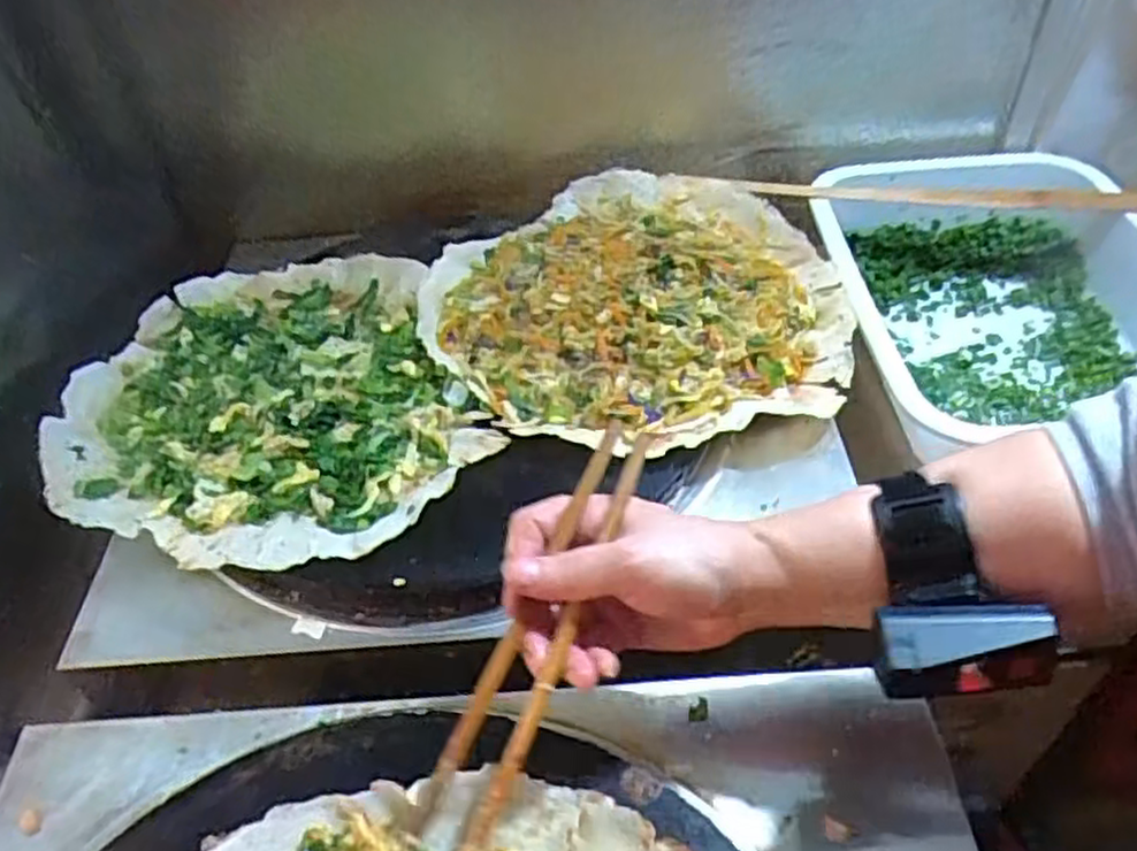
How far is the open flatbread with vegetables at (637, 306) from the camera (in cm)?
63.7
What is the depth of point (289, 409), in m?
0.582
